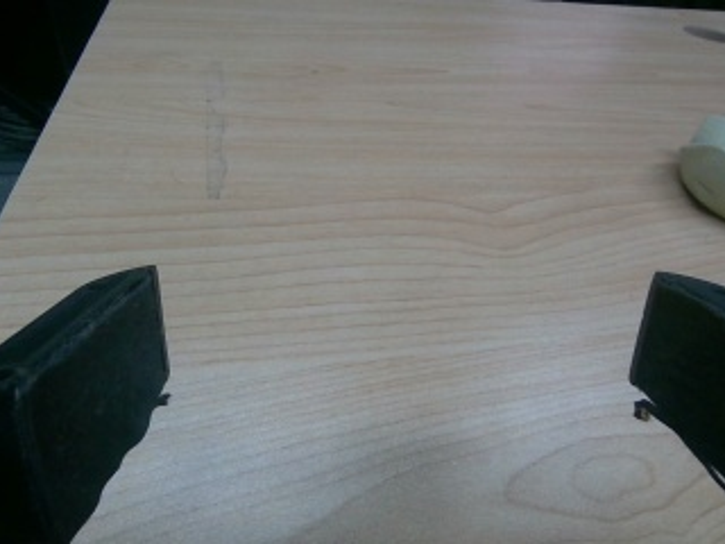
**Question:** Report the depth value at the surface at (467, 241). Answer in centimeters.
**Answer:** 20.8 cm

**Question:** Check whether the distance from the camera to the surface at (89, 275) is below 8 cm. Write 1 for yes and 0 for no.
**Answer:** 0

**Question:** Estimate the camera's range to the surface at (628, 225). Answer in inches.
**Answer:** 9.0 in

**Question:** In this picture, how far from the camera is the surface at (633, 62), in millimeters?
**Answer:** 404 mm

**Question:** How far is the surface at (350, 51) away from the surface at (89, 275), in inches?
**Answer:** 10.5 in

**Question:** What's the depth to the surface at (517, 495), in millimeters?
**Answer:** 130 mm

